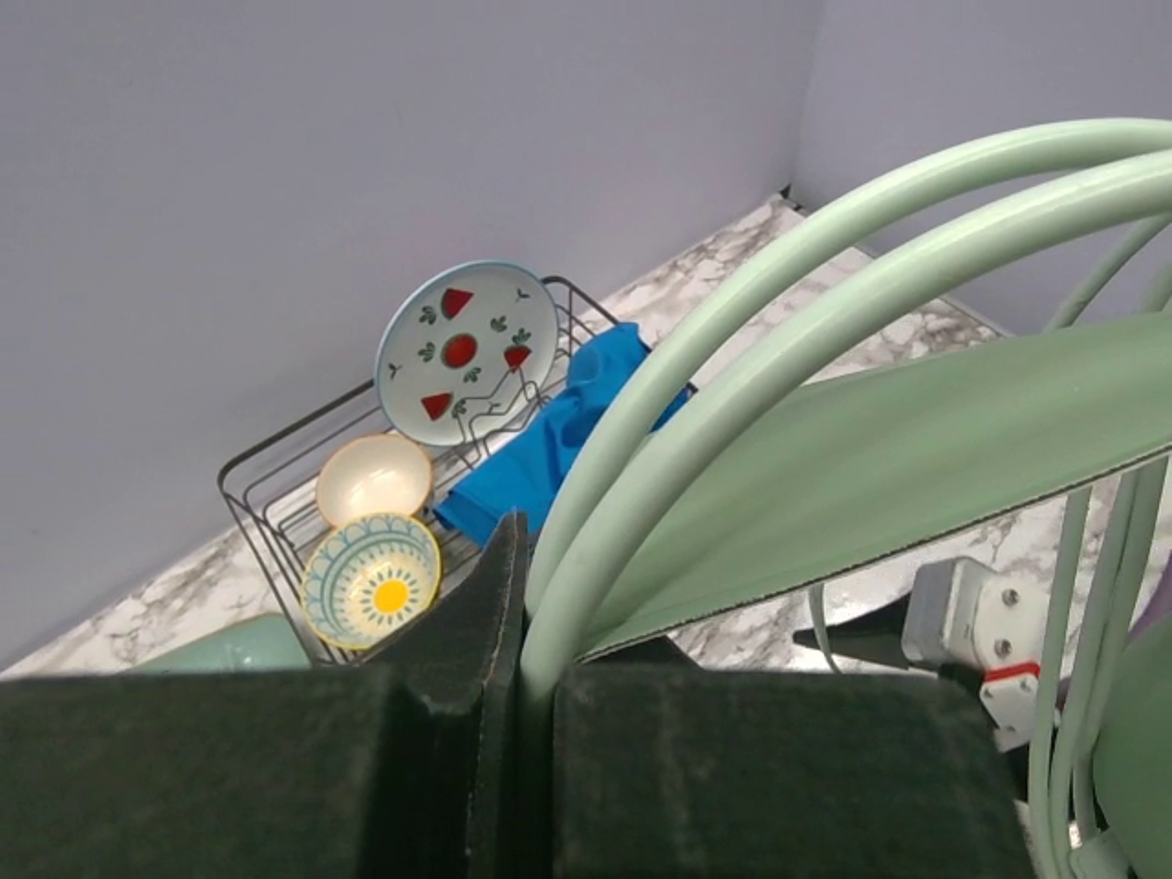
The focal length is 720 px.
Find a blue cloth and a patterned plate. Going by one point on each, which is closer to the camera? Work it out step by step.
Blue cloth: at (522, 477), depth: about 65.3 cm
Patterned plate: at (469, 347), depth: about 72.5 cm
Comparison: 65.3 < 72.5
Closer: blue cloth
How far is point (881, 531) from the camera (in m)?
0.080
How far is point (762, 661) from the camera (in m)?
0.634
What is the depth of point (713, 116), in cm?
83.2
